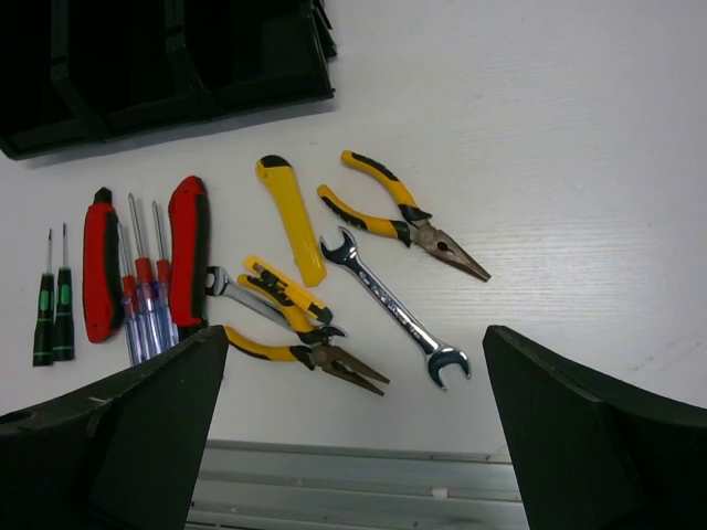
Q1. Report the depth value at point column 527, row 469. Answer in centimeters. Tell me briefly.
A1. The range from the camera to point column 527, row 469 is 11 centimeters.

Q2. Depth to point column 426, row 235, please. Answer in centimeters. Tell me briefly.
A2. The depth of point column 426, row 235 is 36 centimeters.

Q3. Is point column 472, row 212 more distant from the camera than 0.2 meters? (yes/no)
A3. yes

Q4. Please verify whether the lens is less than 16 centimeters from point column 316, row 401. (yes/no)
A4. no

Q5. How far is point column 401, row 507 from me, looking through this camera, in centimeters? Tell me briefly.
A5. The distance from the camera to point column 401, row 507 is 35 centimeters.

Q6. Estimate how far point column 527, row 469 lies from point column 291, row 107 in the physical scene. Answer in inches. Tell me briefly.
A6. The distance separating point column 291, row 107 and point column 527, row 469 is roughly 15 inches.

